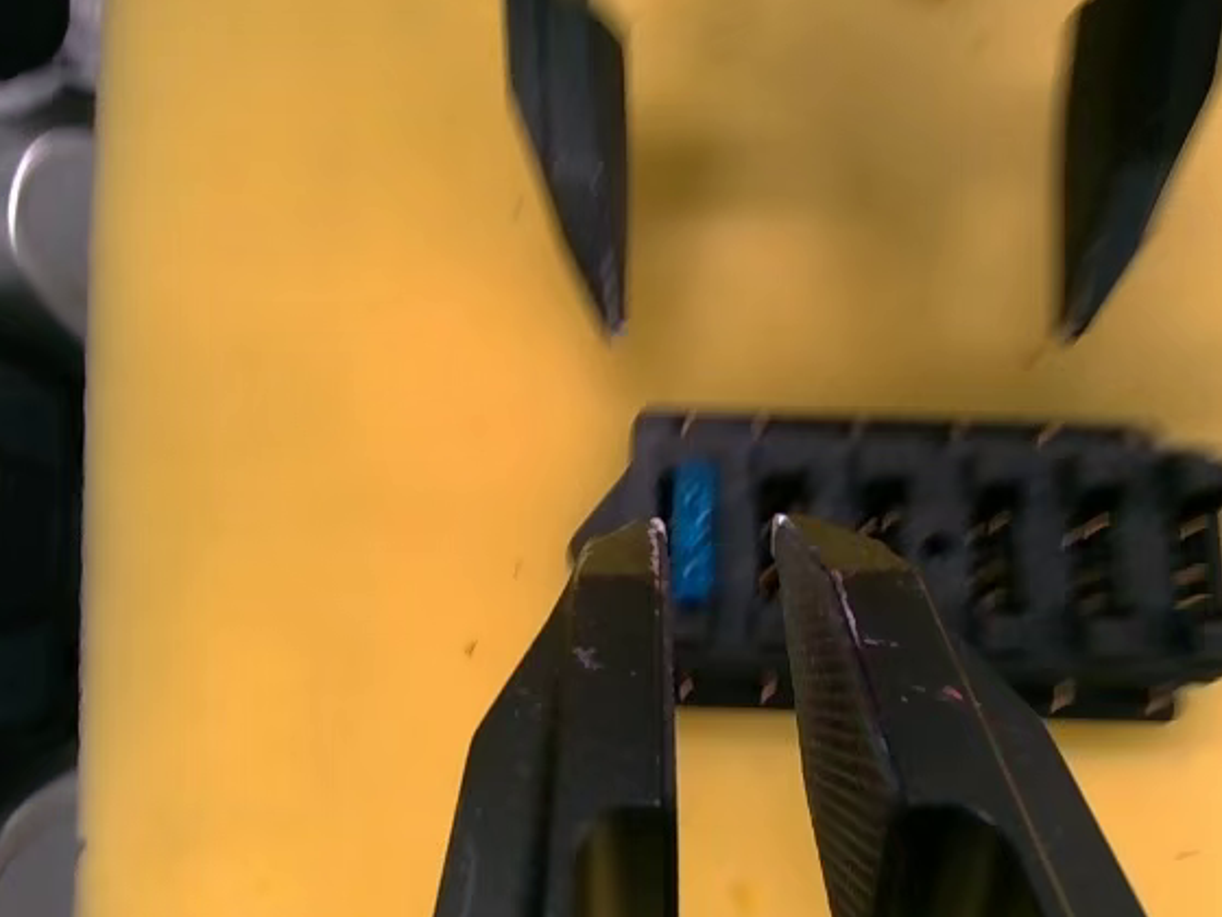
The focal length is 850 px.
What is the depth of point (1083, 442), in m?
0.142
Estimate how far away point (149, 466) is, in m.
0.156
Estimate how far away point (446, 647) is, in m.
0.151
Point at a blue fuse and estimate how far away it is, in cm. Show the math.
Position in the image: (697, 477)
Edges: (691, 606), (695, 462)
Span in pixels = sqrt((695 - 691)^2 + (606 - 462)^2) = 144 px
True span: about 2.2 cm
Distance from the camera = focal length * true span / span in pixels = 850 * 2.2 / 144 = 13.0 cm
